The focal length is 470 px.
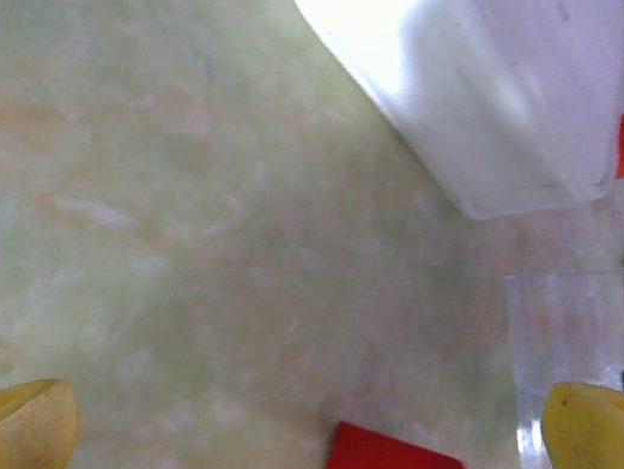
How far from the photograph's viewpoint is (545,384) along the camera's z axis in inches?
16.44

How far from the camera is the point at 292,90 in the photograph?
259 millimetres

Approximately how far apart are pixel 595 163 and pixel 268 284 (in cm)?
23.5

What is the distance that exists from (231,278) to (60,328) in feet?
0.25

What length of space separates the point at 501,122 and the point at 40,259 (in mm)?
247

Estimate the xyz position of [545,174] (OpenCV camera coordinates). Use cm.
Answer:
(14.7, -3.8, 29.6)

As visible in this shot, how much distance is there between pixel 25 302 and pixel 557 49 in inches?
11.97

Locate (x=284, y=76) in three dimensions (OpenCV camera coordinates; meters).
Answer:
(-0.015, -0.087, 0.256)

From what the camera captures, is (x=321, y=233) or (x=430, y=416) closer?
(x=321, y=233)

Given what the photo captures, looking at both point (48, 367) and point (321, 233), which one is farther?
point (321, 233)

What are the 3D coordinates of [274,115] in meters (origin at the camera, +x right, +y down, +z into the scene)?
(-0.020, -0.063, 0.249)

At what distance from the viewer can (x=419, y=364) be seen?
0.31 m

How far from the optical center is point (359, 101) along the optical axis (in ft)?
0.98

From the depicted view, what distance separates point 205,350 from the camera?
208mm

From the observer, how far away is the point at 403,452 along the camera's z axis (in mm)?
245

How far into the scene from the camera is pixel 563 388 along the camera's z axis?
9.0 centimetres

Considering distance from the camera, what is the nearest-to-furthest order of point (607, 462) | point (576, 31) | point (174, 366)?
point (607, 462) < point (174, 366) < point (576, 31)

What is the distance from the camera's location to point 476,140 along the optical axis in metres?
0.29

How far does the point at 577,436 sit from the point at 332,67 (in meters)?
0.24

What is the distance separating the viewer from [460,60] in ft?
0.83

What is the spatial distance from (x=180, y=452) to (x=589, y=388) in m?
0.16

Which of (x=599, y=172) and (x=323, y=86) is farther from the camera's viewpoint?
(x=599, y=172)

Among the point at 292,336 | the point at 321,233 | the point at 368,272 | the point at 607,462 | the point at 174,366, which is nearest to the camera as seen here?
the point at 607,462
